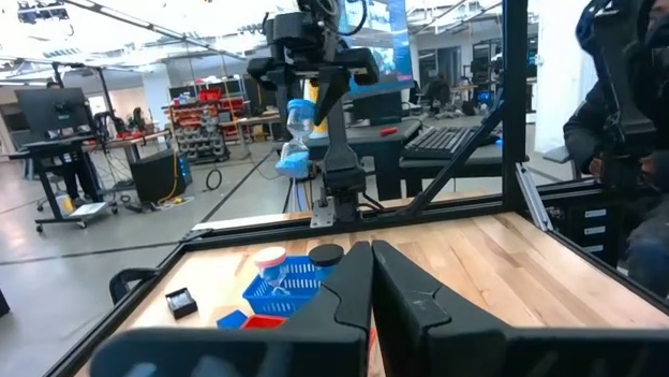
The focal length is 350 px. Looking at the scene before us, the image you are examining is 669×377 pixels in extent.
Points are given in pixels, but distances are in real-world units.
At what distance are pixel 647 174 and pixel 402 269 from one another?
3.033 feet

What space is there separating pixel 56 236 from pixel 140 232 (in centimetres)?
96.5

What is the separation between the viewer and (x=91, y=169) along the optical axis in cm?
408.3

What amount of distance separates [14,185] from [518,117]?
6.732 metres

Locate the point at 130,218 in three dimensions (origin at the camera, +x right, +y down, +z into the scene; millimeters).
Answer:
(-2251, 332, 3832)

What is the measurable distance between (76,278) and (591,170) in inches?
125.28

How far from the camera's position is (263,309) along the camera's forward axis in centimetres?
45.0

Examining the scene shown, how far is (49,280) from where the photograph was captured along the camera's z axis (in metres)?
2.604

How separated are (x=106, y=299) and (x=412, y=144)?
226.6cm

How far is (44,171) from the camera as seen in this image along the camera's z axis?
3.590 metres

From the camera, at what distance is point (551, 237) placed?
605 millimetres

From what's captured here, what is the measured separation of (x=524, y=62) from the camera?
65.8 cm

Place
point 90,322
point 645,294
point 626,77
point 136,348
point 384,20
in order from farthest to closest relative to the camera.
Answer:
point 90,322, point 384,20, point 626,77, point 645,294, point 136,348

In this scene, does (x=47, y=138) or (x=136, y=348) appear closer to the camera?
(x=136, y=348)

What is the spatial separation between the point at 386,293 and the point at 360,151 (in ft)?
3.226

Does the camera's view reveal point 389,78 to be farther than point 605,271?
Yes

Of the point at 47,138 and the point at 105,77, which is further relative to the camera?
the point at 105,77

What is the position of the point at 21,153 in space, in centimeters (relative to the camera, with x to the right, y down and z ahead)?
(-306.4, -34.6, 342.1)

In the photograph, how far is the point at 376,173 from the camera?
1.064 metres

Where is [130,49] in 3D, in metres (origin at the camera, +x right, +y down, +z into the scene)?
(-2.759, -1.868, 4.714)

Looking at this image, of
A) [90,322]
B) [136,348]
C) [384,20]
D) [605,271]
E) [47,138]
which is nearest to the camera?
[136,348]

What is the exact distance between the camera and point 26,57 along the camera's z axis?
450.4cm

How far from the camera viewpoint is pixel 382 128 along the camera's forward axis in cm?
119.0
